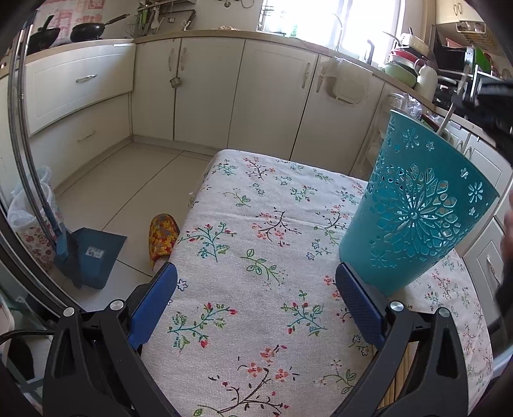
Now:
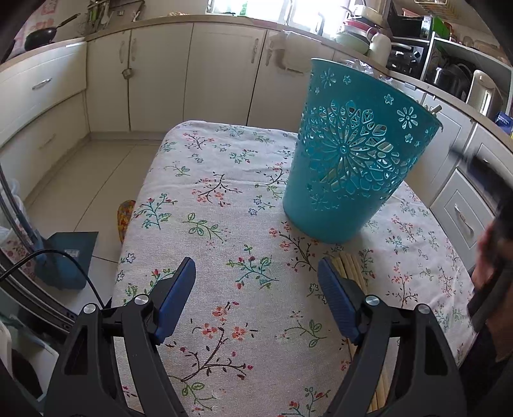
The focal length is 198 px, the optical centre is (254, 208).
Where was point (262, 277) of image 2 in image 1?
[312, 325]
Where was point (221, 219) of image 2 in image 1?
[279, 260]
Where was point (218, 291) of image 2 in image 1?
[269, 333]
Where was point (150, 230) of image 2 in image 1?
[206, 260]
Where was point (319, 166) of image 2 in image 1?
[387, 225]
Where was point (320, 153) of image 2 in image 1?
[390, 213]
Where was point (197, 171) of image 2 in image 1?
[258, 204]
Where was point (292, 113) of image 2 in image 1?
[344, 146]
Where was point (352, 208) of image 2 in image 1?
[407, 269]
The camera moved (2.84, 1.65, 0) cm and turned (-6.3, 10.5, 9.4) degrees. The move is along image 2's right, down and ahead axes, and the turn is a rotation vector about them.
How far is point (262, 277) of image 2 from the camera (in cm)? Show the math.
In image 1: (312, 325)
Lens distortion: too large to triangulate
Depth ~ 15.4 cm
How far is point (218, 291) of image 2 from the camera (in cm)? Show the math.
In image 1: (269, 333)
Lens distortion: too large to triangulate
Depth ~ 13.8 cm
